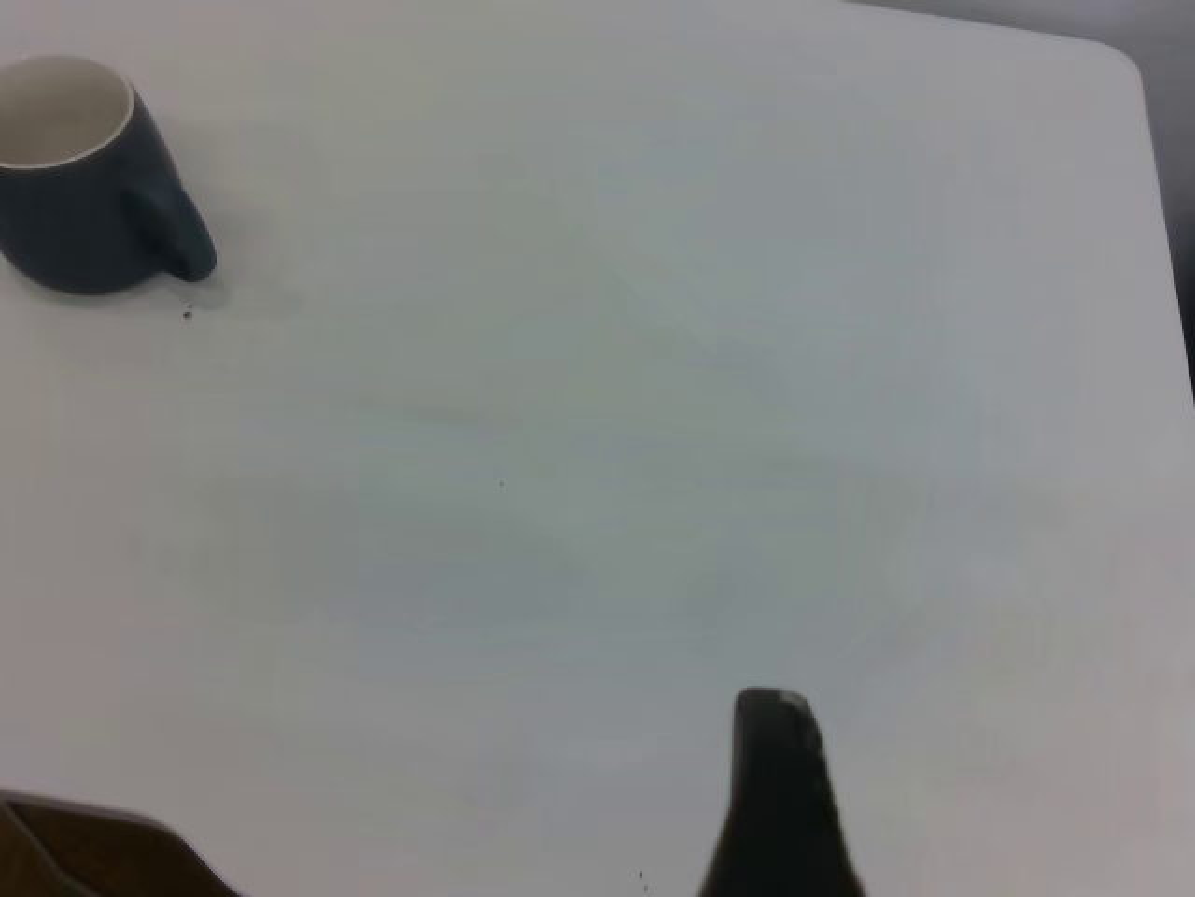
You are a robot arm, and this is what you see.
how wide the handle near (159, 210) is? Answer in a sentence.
Side to side, the width of the handle near (159, 210) is about 28 millimeters.

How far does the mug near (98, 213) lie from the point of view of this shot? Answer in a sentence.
Looking through the camera, the mug near (98, 213) is about 533 millimeters away.

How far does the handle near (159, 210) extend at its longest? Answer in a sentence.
The actual length of the handle near (159, 210) is close to 57 millimeters.

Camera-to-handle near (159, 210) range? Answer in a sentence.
Looking through the camera, the handle near (159, 210) is about 542 millimeters away.

